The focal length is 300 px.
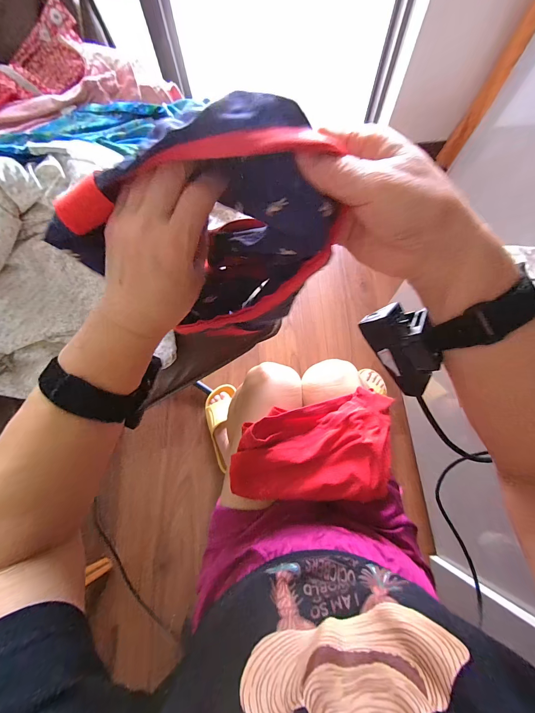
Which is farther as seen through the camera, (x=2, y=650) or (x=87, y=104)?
(x=87, y=104)

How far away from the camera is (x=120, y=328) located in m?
0.22

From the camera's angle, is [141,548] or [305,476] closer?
[305,476]

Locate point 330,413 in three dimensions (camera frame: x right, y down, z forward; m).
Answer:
(0.097, 0.086, 0.450)

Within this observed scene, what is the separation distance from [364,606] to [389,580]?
73mm

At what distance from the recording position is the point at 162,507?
0.80 meters

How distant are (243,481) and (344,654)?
21.2cm

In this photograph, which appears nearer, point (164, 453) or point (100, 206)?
point (100, 206)

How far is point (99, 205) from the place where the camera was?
0.20 m

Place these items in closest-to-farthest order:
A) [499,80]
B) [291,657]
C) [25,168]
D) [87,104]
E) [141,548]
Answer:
[291,657]
[25,168]
[87,104]
[141,548]
[499,80]

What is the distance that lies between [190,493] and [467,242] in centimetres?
84.1

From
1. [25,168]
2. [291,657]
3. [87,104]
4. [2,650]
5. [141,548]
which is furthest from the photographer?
[141,548]

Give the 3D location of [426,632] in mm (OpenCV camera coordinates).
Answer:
(120, 209, 224)

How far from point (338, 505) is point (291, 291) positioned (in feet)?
1.20

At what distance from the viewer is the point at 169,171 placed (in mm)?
190

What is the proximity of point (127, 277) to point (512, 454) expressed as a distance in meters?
0.31

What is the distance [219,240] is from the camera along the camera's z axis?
0.31m

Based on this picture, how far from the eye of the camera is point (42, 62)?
1.676ft

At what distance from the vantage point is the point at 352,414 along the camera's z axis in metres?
0.43

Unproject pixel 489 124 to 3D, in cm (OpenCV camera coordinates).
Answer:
(65.2, -68.2, 87.0)

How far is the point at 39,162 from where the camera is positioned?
1.250 feet

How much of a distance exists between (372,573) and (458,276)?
0.34 meters

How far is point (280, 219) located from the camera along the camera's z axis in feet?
0.67
